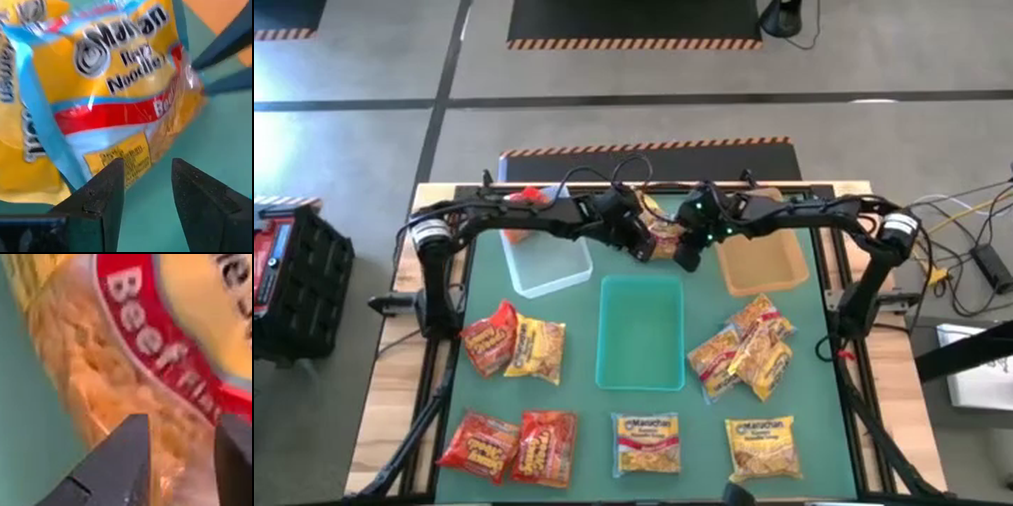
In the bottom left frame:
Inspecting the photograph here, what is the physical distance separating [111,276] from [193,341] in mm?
27

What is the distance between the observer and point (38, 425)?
0.550ft

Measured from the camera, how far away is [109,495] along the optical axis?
0.070 metres

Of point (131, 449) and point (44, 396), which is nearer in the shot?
point (131, 449)

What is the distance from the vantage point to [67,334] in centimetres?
13.4

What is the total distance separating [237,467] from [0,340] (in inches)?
4.43

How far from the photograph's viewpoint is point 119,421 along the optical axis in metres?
0.129

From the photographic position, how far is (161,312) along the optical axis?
0.394 ft

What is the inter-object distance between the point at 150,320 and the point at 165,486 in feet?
0.134

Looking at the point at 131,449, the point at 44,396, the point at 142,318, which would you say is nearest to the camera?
the point at 131,449

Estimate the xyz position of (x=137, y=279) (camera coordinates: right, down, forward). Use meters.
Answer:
(0.003, -0.024, 0.122)

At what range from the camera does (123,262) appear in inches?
4.88

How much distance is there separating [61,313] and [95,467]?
0.212 ft

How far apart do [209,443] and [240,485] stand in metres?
0.035

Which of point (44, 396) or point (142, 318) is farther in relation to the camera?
point (44, 396)

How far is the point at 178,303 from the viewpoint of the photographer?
4.64 inches

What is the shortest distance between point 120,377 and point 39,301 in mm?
33

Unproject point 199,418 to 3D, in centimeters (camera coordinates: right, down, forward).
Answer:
(1.8, 0.9, 12.1)

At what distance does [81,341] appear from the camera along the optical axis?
0.133 meters

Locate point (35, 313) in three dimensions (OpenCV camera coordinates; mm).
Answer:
(-25, -19, 142)

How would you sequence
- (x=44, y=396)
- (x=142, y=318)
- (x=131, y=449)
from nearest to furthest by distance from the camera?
(x=131, y=449), (x=142, y=318), (x=44, y=396)

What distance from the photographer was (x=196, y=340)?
117 millimetres
